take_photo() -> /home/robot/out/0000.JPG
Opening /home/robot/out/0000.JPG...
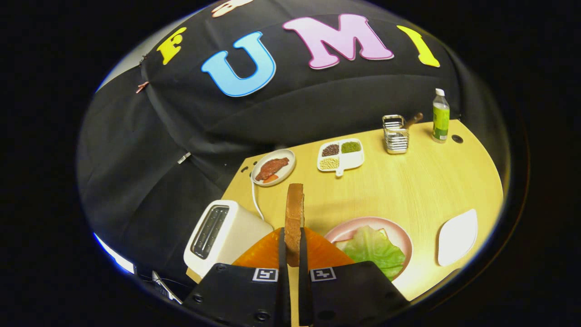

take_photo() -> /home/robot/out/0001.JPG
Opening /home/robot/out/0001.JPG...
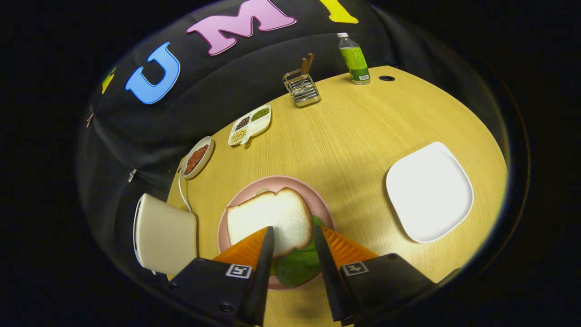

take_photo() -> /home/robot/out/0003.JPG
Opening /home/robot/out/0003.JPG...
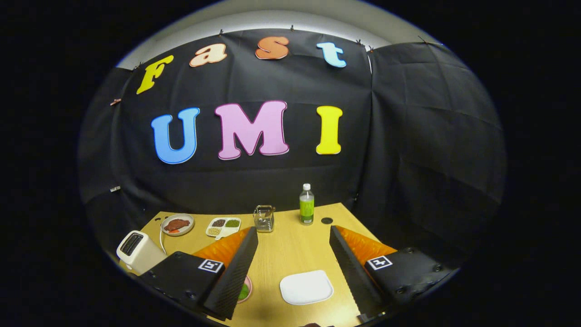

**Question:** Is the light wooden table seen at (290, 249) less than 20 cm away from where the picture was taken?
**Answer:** no

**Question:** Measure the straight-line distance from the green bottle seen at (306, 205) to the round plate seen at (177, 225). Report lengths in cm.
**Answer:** 68.1

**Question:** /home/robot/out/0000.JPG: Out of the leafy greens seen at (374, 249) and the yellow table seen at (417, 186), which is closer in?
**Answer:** leafy greens

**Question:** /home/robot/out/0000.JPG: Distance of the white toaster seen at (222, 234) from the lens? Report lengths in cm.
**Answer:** 21.1

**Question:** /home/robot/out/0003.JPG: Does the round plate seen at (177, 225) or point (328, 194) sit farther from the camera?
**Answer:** point (328, 194)

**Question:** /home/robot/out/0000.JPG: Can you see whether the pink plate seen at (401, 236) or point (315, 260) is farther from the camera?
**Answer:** pink plate seen at (401, 236)

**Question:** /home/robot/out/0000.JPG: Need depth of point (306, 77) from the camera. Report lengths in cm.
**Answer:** 46.9

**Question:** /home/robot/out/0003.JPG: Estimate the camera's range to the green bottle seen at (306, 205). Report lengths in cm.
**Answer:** 58.5

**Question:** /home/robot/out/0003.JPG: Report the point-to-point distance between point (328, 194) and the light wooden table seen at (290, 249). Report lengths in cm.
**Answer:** 52.0

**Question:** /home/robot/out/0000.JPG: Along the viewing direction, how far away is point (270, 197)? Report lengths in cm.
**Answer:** 50.7

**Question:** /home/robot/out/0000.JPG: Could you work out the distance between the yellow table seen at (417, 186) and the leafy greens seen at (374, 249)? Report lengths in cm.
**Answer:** 22.0

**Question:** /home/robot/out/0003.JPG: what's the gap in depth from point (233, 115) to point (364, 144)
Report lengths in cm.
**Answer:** 24.0

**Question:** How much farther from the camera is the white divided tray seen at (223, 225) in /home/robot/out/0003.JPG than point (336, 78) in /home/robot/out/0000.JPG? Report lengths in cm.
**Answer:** 14.4

